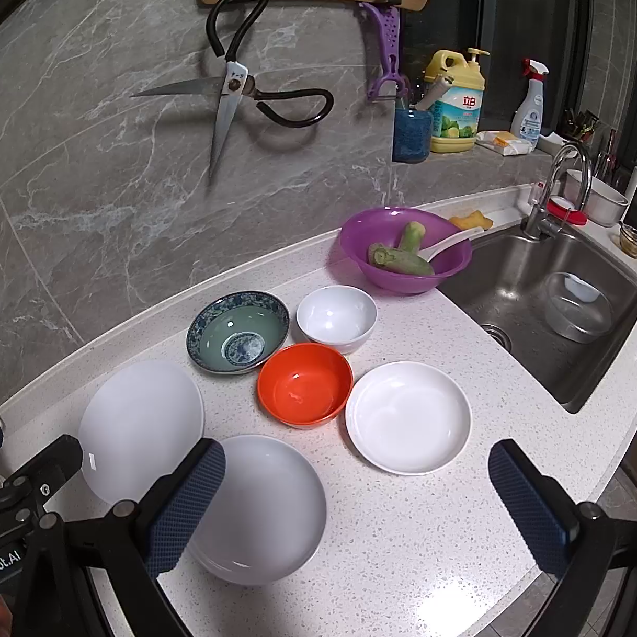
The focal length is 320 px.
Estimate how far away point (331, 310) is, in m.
0.492
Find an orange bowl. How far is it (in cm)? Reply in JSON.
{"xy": [306, 383], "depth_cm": 41.3}
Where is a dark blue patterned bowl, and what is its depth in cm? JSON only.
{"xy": [242, 328], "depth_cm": 46.6}
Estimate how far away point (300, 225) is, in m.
0.502
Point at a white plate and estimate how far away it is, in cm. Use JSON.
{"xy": [408, 416], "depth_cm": 37.2}
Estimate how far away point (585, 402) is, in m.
0.390
